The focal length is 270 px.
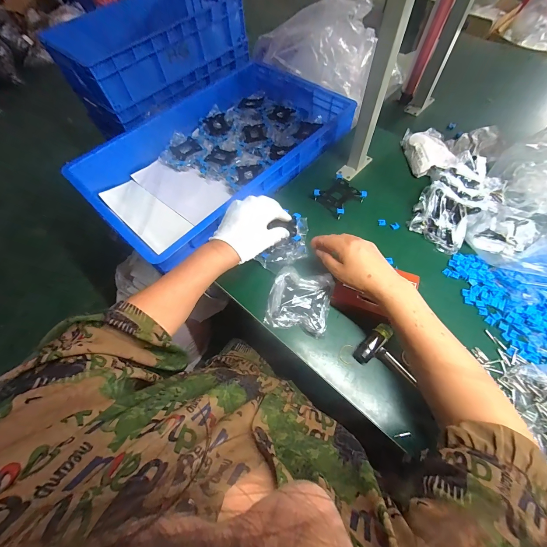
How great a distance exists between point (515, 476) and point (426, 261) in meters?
0.371

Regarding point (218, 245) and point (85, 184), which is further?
point (85, 184)

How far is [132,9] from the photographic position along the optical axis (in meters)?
1.032

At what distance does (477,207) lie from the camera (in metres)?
0.505

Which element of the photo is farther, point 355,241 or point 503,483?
point 355,241

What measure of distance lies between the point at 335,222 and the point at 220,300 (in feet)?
1.794

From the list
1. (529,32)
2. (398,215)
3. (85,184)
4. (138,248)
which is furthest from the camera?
(529,32)

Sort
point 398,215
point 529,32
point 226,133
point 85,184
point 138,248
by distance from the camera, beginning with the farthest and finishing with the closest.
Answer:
point 529,32
point 226,133
point 85,184
point 398,215
point 138,248

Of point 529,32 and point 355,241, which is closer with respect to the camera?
point 355,241

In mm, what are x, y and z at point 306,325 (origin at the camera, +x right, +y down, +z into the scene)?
(57, 91, 472)

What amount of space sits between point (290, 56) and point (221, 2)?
1.515 feet

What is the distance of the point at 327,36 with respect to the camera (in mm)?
676

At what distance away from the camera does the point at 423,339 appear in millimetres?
353

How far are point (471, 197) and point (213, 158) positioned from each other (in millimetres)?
606

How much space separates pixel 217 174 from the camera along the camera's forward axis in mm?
705

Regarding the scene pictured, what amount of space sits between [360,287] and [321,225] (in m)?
0.225

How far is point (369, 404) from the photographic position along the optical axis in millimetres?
424

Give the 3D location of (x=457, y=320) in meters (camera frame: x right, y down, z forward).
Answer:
(0.333, 0.085, 0.486)

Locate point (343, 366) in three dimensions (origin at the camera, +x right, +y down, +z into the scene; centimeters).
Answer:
(11.8, 15.7, 45.5)

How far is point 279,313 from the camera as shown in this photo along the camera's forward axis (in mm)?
477

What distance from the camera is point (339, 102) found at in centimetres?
71.1

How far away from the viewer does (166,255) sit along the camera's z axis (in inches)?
19.85

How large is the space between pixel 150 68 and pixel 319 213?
82.2 centimetres
